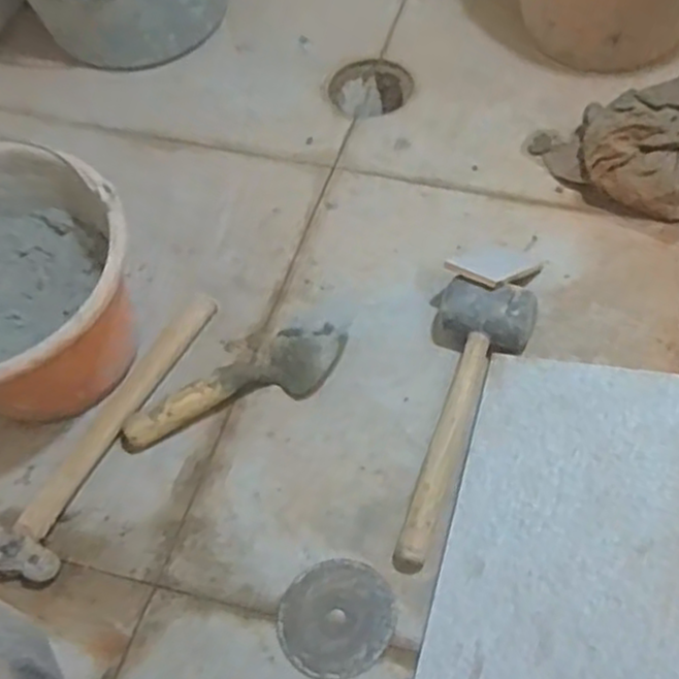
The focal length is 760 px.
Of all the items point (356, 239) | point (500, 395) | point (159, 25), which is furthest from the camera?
point (159, 25)

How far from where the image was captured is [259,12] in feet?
3.563

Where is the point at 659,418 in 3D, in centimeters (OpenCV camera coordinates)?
(29.4, 7.2, 65.8)

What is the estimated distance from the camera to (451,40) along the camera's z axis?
40.29 inches

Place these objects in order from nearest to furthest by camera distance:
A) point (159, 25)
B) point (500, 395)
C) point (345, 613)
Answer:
point (345, 613)
point (500, 395)
point (159, 25)

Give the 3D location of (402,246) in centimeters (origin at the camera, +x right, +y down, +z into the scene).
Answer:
(7.5, -9.9, 84.9)

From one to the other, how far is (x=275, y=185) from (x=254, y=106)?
14.9 centimetres

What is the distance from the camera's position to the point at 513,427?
27.29 inches

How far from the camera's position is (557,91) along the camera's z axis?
3.098 feet

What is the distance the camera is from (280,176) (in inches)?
36.58

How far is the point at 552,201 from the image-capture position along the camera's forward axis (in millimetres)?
855

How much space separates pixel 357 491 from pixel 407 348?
158mm

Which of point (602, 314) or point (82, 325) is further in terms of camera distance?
point (602, 314)

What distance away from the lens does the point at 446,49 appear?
101.7 cm

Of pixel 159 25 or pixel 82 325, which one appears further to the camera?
pixel 159 25

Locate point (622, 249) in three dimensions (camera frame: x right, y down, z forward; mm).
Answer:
(310, -97, 803)

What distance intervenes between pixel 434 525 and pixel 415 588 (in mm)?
57

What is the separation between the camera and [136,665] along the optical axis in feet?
2.156

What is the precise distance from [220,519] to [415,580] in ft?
0.628

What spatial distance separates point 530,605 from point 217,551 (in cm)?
28.5

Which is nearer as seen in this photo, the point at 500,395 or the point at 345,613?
the point at 345,613

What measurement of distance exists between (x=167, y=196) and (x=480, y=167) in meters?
0.359

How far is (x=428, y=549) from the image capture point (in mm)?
650
